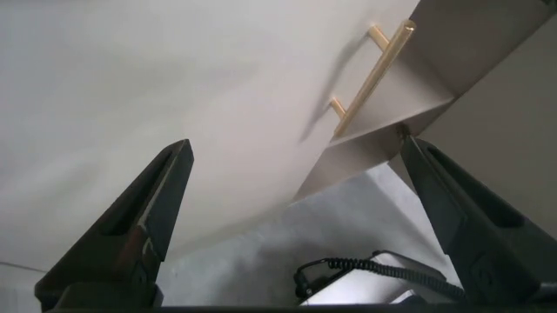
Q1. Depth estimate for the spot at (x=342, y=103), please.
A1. About 36 cm

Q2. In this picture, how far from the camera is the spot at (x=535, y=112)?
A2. About 52 cm

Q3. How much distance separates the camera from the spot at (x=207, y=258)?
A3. About 77 cm

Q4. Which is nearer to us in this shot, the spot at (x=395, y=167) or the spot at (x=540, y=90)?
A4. The spot at (x=540, y=90)

